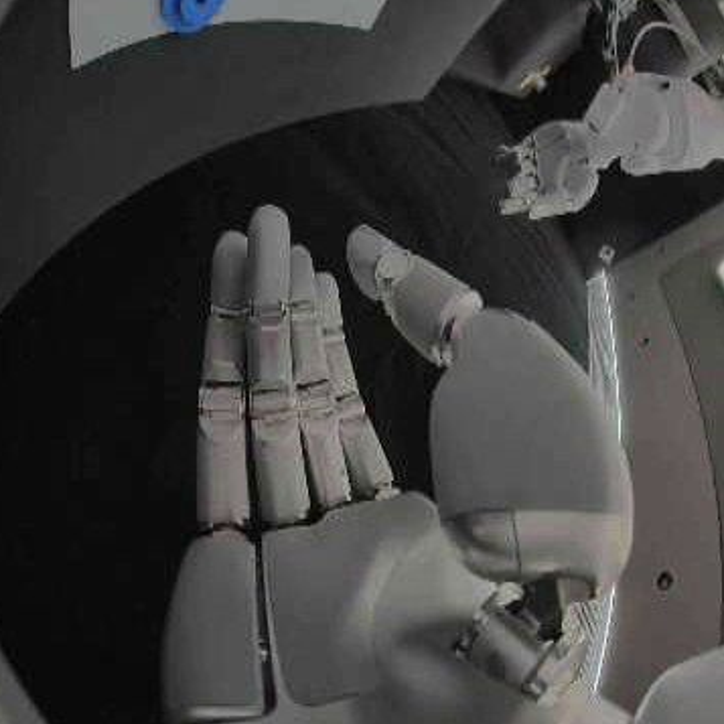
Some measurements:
How much distance separates the camera from the point at x=260, y=49 (centimeters)?
22.2 cm
Tell me how far into the scene the point at x=370, y=82 sits, measured from the camera. Report lengths in centimeters.
43.8 cm
Find the distance between the point at x=493, y=65 and the camera. Report lengths in centimeters.
98.7 cm
Depth check: is the point at x=193, y=76 in front of the point at x=181, y=140 from the camera's point of view?
yes
Who's closer to the camera, the point at x=605, y=224 or the point at x=301, y=65?
the point at x=301, y=65
What's the length of the vector from the point at x=260, y=49 to the point at x=181, y=140 (centimeters)?
12.5 cm
